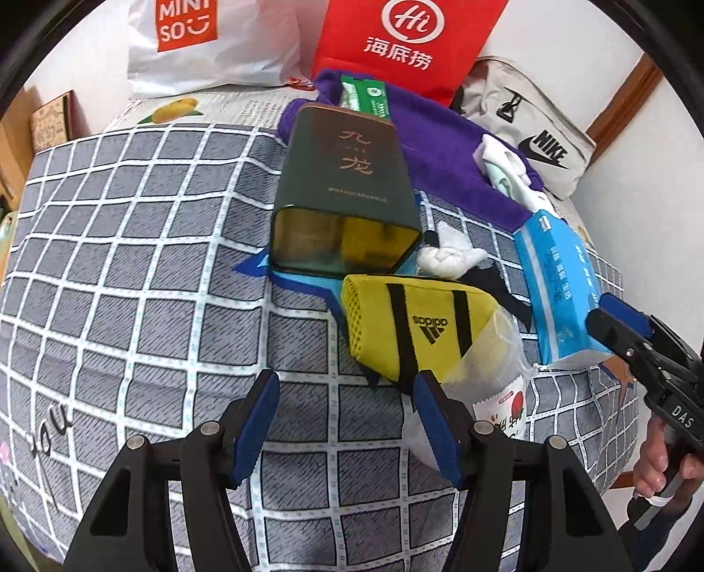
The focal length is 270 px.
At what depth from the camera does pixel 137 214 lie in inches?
5.87

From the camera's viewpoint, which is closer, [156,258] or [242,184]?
[156,258]

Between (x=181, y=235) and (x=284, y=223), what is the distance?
8.4cm

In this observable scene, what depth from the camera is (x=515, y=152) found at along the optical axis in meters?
0.334

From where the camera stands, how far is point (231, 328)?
0.466 feet

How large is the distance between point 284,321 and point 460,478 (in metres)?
0.124

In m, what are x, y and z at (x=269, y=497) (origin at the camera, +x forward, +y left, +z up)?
(0.105, 0.039, -0.095)

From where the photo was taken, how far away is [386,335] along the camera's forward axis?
139 millimetres

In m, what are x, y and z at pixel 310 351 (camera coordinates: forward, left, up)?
(0.151, 0.021, -0.026)

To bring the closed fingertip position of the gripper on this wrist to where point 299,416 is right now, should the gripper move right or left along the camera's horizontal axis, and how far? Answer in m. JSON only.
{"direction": "left", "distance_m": 0.025}

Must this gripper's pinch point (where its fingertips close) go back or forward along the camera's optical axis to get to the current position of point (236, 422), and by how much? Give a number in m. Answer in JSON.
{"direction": "back", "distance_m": 0.055}

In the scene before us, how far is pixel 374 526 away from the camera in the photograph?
4.56 inches

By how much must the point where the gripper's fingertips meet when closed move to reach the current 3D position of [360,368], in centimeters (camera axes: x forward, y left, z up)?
(2.4, -0.8, -0.1)

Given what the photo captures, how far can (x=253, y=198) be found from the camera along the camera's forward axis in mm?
179

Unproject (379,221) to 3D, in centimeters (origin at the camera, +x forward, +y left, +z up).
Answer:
(12.7, -1.5, 4.1)

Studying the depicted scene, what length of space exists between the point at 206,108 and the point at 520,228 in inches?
15.31

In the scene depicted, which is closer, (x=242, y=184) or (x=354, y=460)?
(x=354, y=460)

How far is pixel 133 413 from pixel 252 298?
0.099 m

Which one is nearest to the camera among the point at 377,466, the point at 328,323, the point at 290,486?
the point at 290,486

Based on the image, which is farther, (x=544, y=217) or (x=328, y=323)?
(x=544, y=217)

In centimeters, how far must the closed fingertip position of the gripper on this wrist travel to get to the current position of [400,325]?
4.1

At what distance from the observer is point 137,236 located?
144 millimetres

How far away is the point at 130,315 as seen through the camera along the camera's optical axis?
0.412 ft

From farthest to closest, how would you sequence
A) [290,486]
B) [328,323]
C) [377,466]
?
[328,323]
[377,466]
[290,486]

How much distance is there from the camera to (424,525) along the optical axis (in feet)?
0.401

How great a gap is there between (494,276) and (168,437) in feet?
0.896

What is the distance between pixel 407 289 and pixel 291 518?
144 mm
